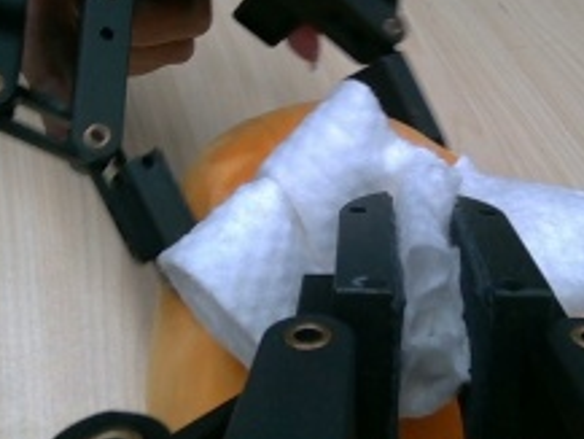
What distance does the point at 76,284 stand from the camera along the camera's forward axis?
0.746 feet

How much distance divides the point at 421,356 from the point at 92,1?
4.30 inches

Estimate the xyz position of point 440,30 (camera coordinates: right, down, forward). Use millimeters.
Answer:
(96, -122, 366)

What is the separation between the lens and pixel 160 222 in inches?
5.43

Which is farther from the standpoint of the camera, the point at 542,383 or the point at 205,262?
the point at 205,262

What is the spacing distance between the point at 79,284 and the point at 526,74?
11.14 inches

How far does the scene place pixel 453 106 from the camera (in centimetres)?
32.2

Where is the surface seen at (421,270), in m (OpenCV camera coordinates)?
(0.020, 0.008, 0.089)

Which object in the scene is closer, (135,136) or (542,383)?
(542,383)

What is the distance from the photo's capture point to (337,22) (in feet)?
0.558

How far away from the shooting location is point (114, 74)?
0.139 meters

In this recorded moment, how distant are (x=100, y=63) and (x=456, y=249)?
0.093 meters

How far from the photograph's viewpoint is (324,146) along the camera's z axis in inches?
4.37

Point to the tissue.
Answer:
(326,211)

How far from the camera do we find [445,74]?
0.340 m

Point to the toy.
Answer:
[232, 152]

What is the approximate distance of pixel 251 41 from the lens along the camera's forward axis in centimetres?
33.0
